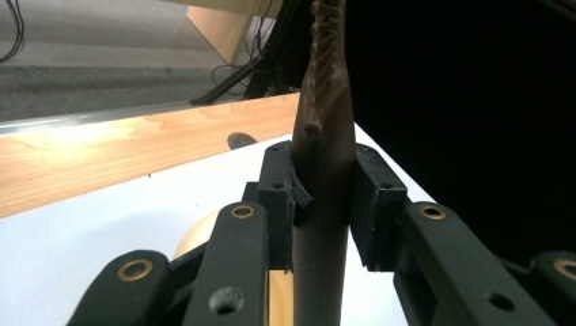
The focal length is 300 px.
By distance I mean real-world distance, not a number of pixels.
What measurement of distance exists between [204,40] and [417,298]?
205.4 cm

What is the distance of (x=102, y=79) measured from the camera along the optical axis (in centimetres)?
127.4

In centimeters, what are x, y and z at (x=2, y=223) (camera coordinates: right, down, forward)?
(-21.2, 4.5, 21.8)

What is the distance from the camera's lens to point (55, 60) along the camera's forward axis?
1.226m

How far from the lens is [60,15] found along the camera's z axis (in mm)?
1419

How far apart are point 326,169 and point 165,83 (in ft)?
5.014

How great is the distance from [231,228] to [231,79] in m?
1.454

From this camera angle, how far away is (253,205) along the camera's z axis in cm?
7.5

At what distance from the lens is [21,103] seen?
103.7 centimetres

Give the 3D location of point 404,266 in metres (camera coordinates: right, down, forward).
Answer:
(0.030, 0.027, 0.076)

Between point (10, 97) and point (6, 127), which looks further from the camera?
point (10, 97)

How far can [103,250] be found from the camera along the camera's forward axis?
9.26 inches

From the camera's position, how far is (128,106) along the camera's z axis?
1240mm

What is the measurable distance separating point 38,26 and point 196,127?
4.753 feet

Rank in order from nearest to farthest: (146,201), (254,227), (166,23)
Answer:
1. (254,227)
2. (146,201)
3. (166,23)

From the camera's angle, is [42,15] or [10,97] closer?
[10,97]

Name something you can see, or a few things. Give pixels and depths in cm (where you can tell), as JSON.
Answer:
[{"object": "holder", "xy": [197, 235]}, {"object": "utensil", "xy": [326, 102], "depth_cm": 8.5}]

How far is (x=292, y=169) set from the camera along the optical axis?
94 millimetres
